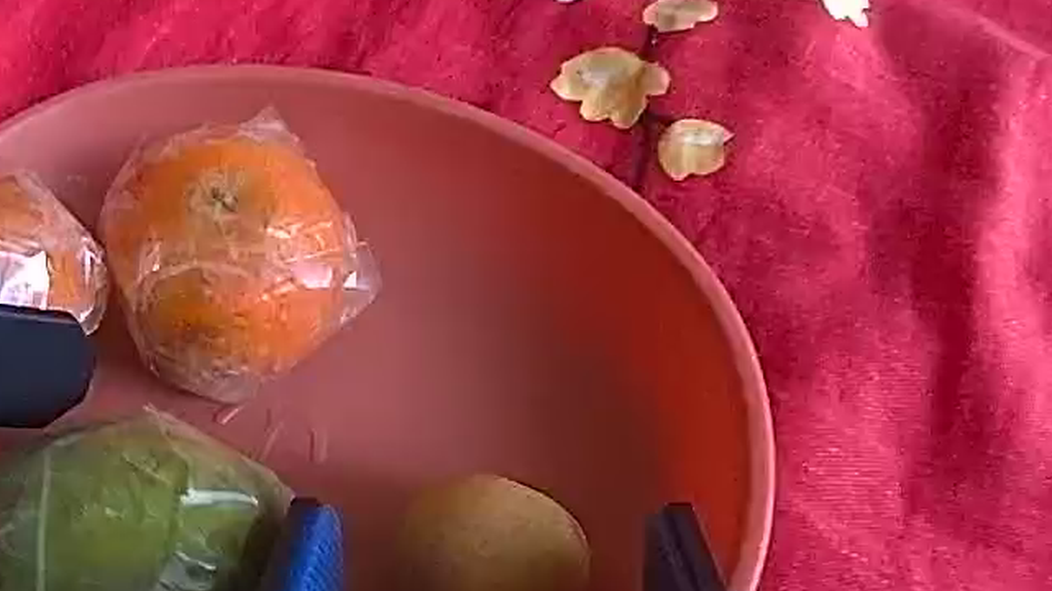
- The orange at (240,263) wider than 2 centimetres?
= yes
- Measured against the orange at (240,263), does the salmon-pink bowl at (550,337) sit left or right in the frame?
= right
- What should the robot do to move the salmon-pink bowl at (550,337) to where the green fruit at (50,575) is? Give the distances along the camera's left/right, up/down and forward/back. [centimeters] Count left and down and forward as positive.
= (6.1, 2.5, -5.4)
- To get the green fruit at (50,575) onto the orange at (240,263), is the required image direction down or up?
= up
